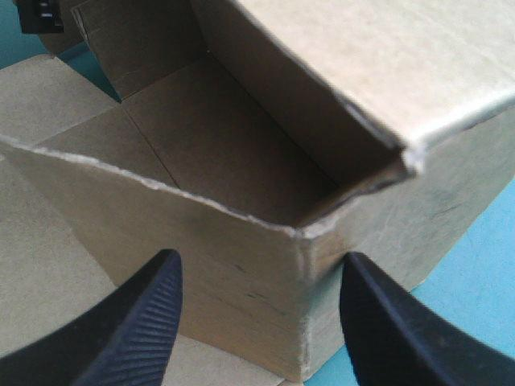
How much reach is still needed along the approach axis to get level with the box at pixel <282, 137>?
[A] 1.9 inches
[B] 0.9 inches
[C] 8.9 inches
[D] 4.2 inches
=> C
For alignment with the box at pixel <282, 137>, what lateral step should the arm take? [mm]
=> Right 20 millimeters.
